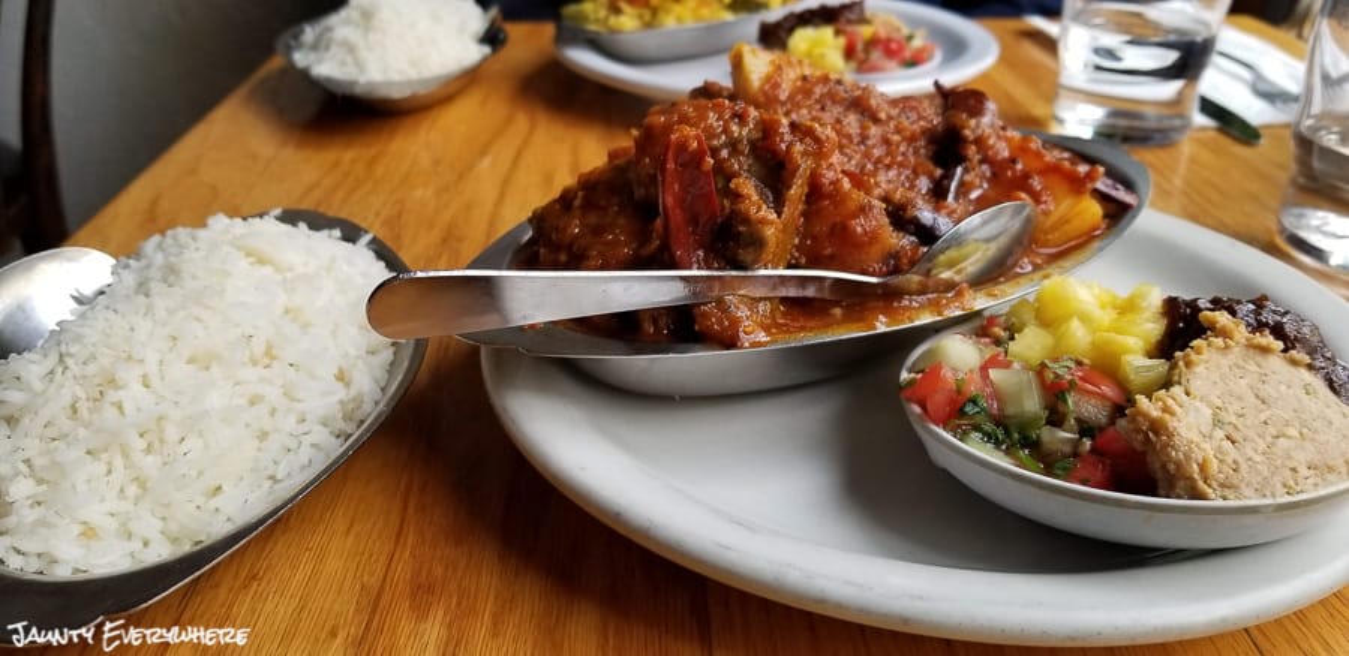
- Would you say the spot at (51, 451) lies more than 700 millimeters from where the camera is? Write 1 for yes and 0 for no.
- 0
- Range to the stainless steel dish seen at (777, 357) in mm? Roughly is fine.
- 359 millimeters
- Range to the curry dish seen at (808, 198) in mm? Roughly is fine.
- 386 millimeters
- What's the range from the camera to the large metal spoon seen at (681, 286) in mm? Roughly is fine.
- 352 millimeters
- What's the distance from my viewpoint to the spot at (1264, 408) in mm? Roughly is fine.
- 311 millimeters
- Can you tell how far the spot at (867, 441) is from the camera in mm? Roughly is fine.
- 362 millimeters
- Compute the depth of the spot at (74, 403) in camera coordinates. Report lengths in mm. Roughly is fine.
- 327 millimeters
